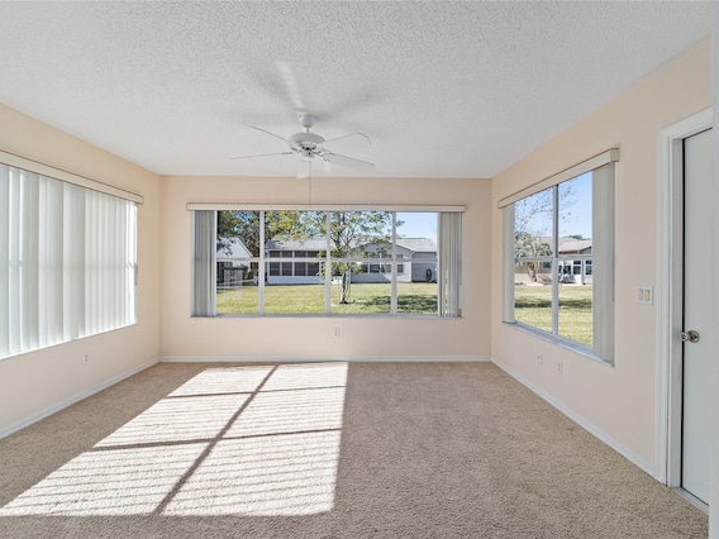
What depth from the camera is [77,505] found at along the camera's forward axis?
215 cm

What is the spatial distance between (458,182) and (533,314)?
202cm

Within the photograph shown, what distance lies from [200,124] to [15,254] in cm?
178

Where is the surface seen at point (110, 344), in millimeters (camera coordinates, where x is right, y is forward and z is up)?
(-2721, 4310, -825)

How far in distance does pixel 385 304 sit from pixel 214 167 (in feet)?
9.34

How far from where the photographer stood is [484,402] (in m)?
3.72

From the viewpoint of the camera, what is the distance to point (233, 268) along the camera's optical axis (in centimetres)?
545

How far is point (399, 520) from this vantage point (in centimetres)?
201

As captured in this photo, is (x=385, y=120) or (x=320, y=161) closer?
(x=385, y=120)

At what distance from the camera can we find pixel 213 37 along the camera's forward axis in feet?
6.88

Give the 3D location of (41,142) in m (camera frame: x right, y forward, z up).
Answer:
(-2.71, 3.36, 1.08)

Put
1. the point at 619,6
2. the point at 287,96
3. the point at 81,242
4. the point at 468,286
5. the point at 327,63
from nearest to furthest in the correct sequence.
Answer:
the point at 619,6 → the point at 327,63 → the point at 287,96 → the point at 81,242 → the point at 468,286

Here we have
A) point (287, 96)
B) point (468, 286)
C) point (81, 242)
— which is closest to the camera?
point (287, 96)

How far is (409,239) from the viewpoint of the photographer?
5.49 m

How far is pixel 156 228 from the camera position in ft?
17.0

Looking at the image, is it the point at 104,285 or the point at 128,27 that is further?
the point at 104,285

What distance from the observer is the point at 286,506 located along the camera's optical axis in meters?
2.14

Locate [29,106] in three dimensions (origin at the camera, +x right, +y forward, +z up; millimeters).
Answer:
(-2537, 3042, 1253)

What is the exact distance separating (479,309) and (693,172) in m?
3.28

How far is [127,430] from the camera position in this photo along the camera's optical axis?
3126mm

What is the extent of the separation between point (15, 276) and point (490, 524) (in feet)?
12.4

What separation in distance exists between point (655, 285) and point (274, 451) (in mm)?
2783

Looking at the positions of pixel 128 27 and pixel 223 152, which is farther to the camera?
pixel 223 152
